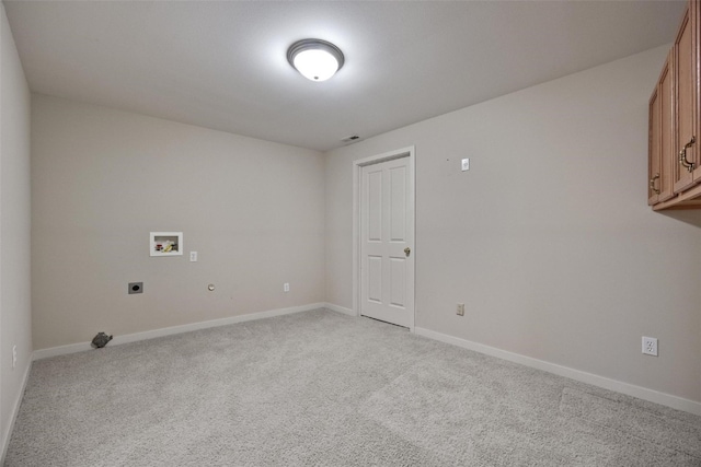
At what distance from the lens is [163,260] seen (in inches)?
139

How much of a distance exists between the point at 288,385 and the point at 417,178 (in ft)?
8.11

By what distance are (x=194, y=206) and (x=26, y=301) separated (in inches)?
64.9

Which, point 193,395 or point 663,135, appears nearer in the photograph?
point 663,135

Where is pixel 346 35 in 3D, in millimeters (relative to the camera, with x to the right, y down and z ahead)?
(-24, -1245, 2010)

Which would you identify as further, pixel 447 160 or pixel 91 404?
pixel 447 160

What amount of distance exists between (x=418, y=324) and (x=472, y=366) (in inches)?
37.3

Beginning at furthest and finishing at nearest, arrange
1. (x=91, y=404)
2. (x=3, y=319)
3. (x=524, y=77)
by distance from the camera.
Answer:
(x=524, y=77), (x=91, y=404), (x=3, y=319)

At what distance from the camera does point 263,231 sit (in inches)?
170

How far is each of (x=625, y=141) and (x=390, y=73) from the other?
1753 millimetres

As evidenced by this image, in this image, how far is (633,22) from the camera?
188cm

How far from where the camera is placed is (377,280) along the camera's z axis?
4.20m

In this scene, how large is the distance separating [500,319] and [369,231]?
1.94 meters

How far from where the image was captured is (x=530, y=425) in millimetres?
1856

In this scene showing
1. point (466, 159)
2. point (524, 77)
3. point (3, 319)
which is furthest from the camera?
point (466, 159)

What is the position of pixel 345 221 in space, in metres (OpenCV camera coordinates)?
(-0.07, -0.17, 4.57)

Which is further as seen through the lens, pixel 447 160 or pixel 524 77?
pixel 447 160

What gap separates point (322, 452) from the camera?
5.34ft

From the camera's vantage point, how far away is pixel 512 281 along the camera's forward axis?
2.86 metres

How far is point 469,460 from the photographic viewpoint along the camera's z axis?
157cm

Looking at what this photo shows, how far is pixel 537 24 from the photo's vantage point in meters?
1.91

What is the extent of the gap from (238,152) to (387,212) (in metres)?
2.05

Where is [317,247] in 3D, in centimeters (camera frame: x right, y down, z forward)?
(-51, 22, 484)
